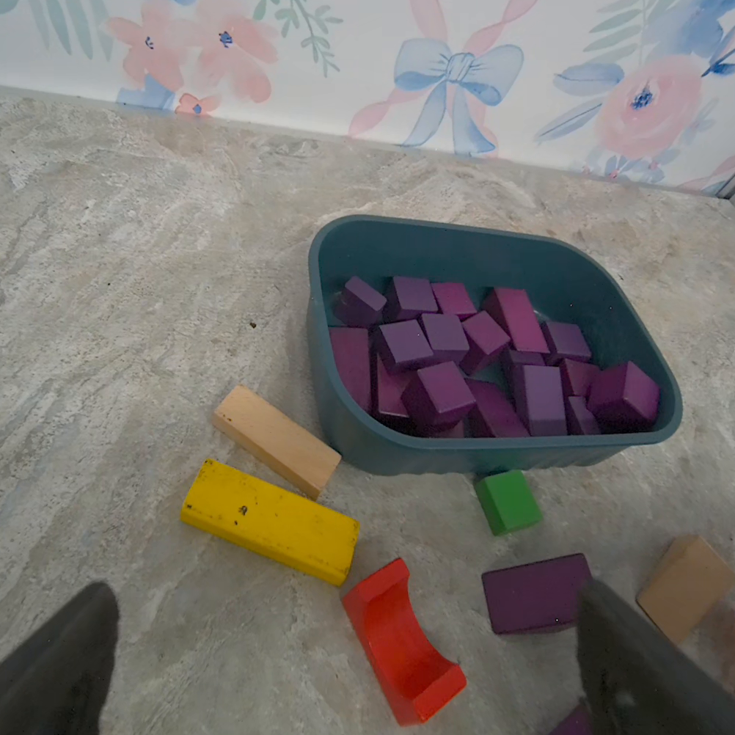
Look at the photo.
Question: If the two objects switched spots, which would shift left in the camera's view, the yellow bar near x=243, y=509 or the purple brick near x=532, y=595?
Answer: the purple brick

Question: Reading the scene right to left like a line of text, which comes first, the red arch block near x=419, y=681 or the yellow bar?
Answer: the red arch block

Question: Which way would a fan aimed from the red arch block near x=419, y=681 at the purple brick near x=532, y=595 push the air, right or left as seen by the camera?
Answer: right

